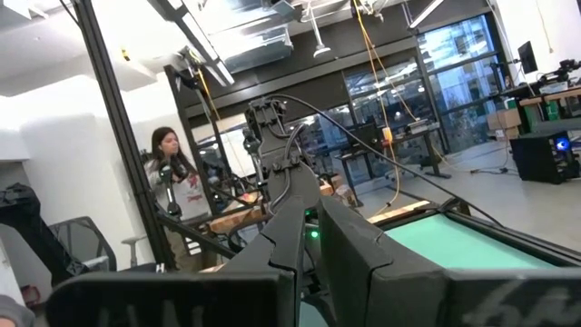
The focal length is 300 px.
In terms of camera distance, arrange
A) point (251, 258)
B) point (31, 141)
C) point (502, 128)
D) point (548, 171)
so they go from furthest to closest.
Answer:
point (502, 128), point (31, 141), point (548, 171), point (251, 258)

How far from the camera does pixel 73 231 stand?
94.90 inches

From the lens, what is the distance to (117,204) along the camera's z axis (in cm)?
323.2

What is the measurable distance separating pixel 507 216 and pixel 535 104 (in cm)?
157.9

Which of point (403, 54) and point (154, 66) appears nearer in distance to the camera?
point (154, 66)

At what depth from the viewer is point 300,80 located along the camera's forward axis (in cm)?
449.6

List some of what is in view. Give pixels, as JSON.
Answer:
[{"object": "person", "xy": [177, 196]}]

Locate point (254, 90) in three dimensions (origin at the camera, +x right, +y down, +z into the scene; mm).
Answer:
(-520, -1073, 4483)

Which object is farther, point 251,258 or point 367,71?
point 367,71

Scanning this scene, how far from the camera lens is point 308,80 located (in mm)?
4498

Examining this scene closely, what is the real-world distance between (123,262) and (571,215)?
12.018 feet

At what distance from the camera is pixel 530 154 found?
9.497 feet

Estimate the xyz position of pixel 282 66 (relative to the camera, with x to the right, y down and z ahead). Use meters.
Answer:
(-0.094, -1.436, 4.494)

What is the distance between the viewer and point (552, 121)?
9.858 feet

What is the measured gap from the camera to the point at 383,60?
4523 mm

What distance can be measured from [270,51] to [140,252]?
10.053ft

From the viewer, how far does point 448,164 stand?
14.550 ft

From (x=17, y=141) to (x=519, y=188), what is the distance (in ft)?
17.37
